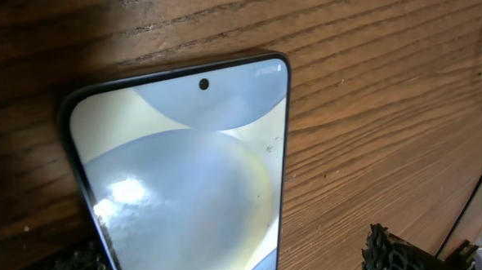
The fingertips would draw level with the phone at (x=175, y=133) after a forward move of 0.8 centimetres.
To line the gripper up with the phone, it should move 2.1 centimetres left and 3.9 centimetres up.
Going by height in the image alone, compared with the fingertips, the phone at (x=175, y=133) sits higher.
